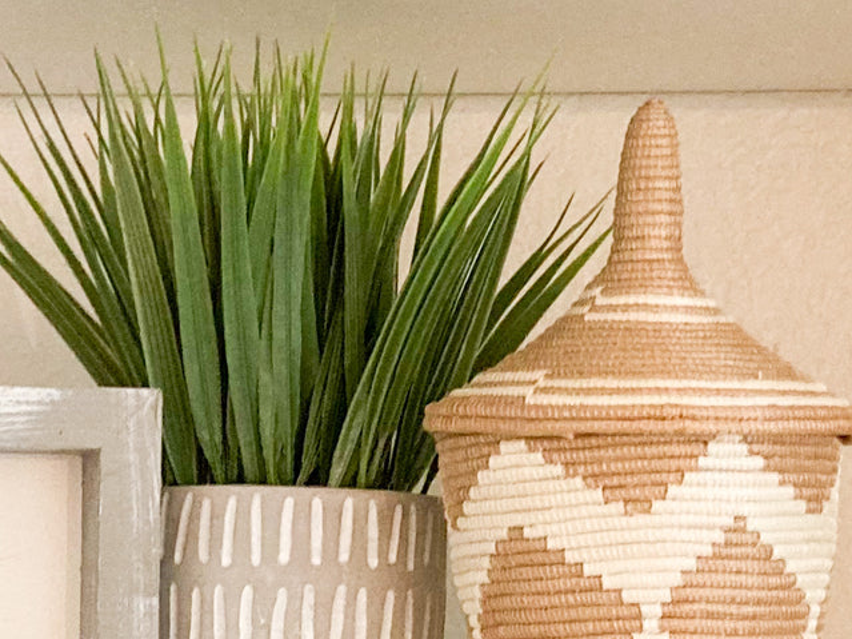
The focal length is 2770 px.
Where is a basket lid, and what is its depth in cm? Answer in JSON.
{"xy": [644, 338], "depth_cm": 88.4}
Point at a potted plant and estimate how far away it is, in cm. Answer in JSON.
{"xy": [284, 384], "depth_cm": 93.4}
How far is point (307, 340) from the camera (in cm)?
94.4
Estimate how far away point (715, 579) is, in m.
0.863
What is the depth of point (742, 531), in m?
0.865
